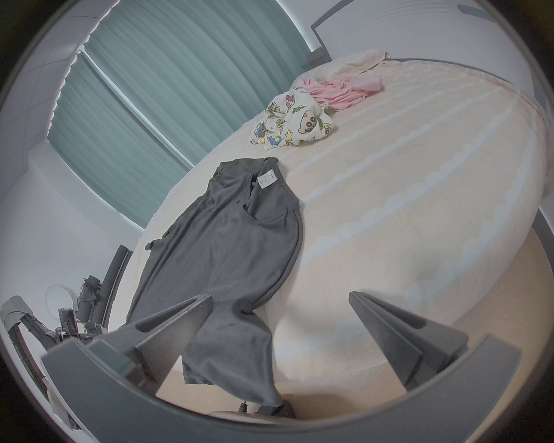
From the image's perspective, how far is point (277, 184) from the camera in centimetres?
24.2

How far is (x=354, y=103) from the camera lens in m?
0.293

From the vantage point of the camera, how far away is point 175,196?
87.6 cm

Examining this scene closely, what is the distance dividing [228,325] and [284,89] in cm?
181.9

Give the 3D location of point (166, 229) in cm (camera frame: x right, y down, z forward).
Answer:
(-45.9, 3.2, 53.4)

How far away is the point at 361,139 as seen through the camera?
0.667ft

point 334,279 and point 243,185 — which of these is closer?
point 334,279

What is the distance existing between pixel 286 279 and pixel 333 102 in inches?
16.68

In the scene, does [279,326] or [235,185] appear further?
[235,185]

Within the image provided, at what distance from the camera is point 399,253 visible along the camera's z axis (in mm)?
98

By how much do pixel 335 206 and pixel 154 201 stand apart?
249.8cm

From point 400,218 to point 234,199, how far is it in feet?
0.899

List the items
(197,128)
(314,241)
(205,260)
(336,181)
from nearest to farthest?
(314,241) < (336,181) < (205,260) < (197,128)

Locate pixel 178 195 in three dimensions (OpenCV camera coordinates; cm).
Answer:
(-60.6, -16.3, 81.6)

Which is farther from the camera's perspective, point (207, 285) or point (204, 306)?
point (207, 285)

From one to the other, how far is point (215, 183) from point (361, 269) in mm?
398

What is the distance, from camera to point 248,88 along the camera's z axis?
1.160 m

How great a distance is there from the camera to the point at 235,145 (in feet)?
2.247

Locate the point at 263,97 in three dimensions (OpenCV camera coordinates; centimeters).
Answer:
(-12.9, -125.9, 124.6)

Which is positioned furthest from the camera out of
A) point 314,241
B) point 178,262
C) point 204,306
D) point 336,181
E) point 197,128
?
point 197,128

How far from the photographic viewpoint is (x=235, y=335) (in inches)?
4.81

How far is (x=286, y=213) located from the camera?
0.184 m

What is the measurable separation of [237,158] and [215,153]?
0.582 metres
